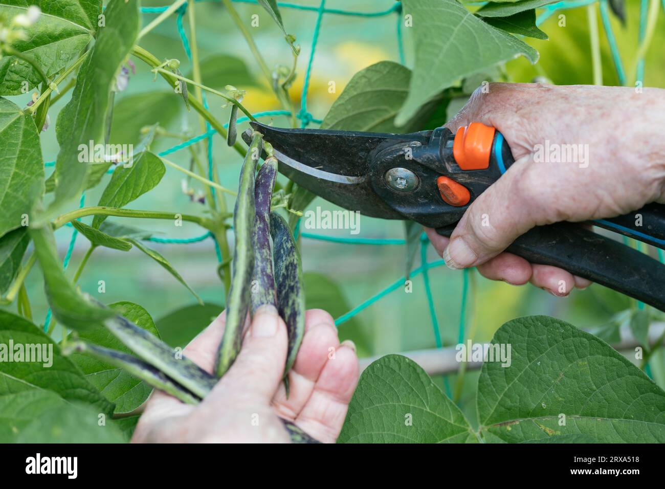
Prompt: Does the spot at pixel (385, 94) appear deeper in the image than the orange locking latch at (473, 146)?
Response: Yes.

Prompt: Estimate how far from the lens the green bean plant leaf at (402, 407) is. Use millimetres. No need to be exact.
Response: 403mm.

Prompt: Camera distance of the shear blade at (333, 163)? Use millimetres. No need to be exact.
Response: 401mm.

